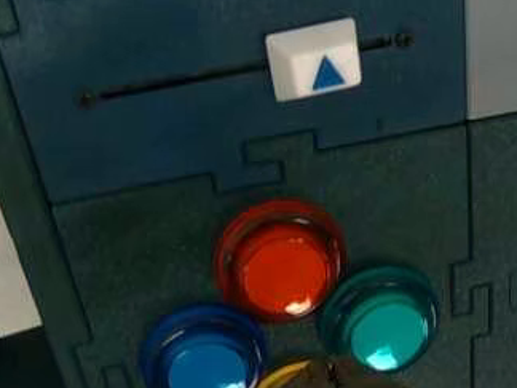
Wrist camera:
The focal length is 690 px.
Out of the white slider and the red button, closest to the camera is the white slider.
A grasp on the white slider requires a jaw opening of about 1.8 cm.
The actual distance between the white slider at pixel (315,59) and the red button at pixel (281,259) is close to 4.7 cm.
